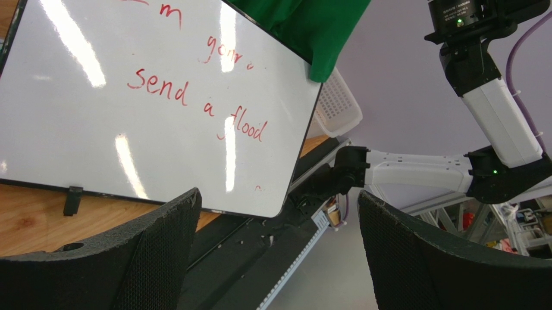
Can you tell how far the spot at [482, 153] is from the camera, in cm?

That's 49.6cm.

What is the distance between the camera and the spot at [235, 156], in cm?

It's about 44.6cm away.

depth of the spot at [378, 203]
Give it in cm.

It's about 11.9cm away.

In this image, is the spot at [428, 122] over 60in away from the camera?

no

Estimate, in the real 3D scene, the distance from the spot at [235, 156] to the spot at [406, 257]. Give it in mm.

roughly 374mm

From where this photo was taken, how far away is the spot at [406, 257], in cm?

9.1cm from the camera.

